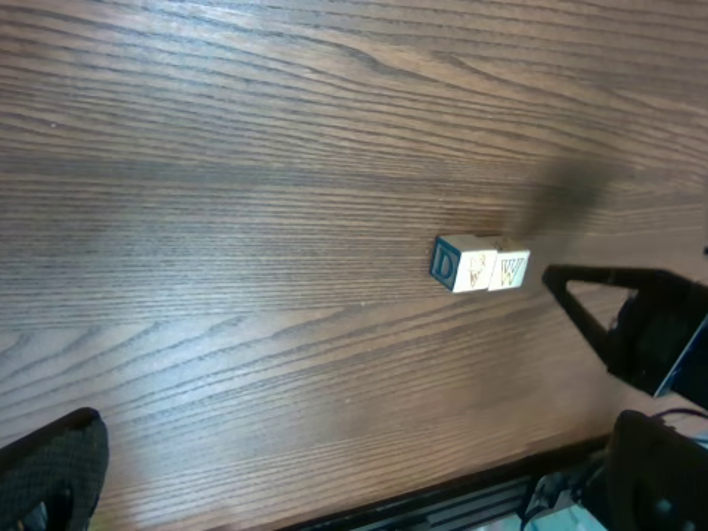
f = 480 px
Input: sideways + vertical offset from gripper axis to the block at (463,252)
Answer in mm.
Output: right by 73 millimetres, down by 55 millimetres
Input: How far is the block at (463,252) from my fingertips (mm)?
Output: 227 millimetres
